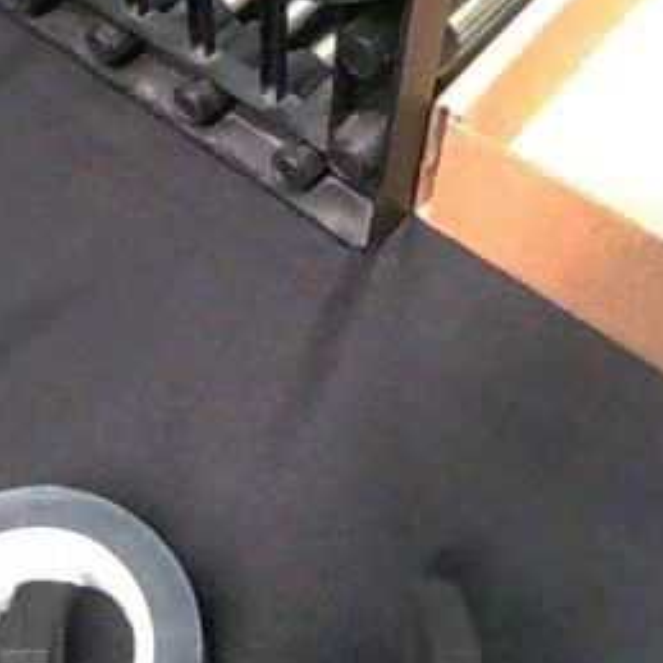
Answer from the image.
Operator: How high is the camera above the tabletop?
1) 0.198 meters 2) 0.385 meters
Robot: 1
